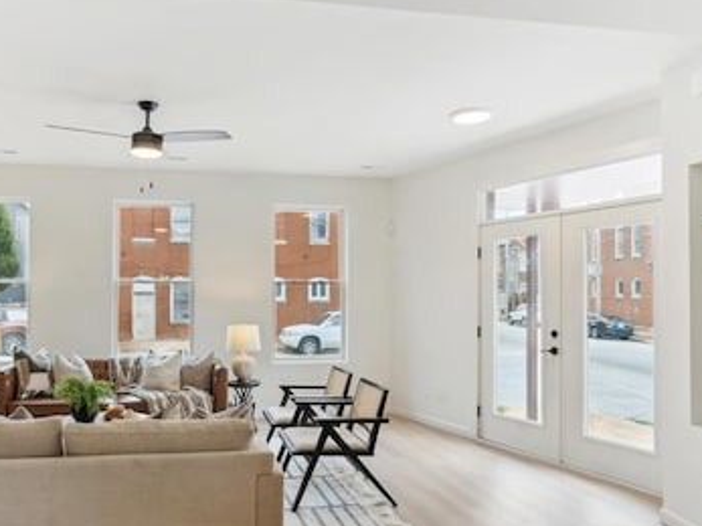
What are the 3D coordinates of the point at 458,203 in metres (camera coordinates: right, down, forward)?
(1.07, -0.60, 6.77)

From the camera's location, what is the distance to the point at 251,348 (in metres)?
6.30

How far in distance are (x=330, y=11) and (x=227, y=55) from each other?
80cm

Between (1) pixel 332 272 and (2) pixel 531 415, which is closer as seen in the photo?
(2) pixel 531 415

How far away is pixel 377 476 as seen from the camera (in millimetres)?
4904

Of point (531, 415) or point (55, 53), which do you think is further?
point (531, 415)

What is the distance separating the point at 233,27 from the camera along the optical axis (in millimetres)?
3327

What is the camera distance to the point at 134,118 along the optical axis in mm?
4862

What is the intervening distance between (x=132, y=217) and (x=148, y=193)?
0.34 meters

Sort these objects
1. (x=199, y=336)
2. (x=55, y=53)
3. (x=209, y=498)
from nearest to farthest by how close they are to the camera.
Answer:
(x=209, y=498), (x=55, y=53), (x=199, y=336)

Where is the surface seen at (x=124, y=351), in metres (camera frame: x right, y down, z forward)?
(-2.57, 1.00, 6.94)

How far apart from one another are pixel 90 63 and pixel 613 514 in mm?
4304

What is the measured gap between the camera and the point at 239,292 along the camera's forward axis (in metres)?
7.31

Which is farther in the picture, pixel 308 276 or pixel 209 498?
pixel 308 276

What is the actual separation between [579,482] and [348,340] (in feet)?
10.8

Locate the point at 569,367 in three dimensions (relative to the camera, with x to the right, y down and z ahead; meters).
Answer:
(1.76, 0.86, 5.45)

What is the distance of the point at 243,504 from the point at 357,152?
425 centimetres

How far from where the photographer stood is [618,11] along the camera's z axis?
259 cm

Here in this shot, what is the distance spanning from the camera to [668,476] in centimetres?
410

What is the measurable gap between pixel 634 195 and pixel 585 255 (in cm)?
60

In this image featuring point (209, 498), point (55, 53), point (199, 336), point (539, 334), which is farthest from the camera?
point (199, 336)

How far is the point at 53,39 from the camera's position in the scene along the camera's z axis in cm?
335

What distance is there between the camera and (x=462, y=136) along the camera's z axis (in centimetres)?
579
